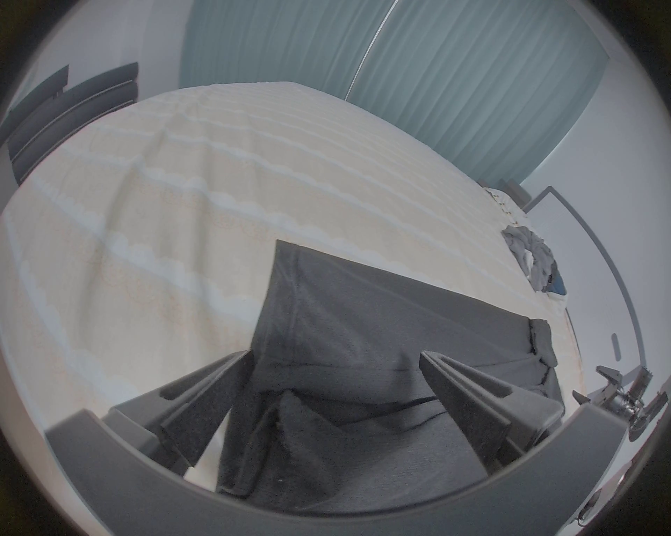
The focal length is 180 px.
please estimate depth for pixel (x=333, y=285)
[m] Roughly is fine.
Around 0.13 m.
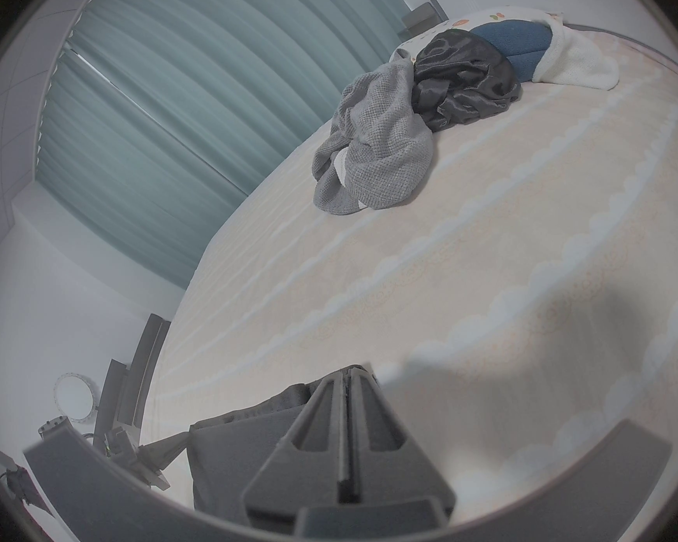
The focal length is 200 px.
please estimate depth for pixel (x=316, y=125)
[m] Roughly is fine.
Around 1.14 m.
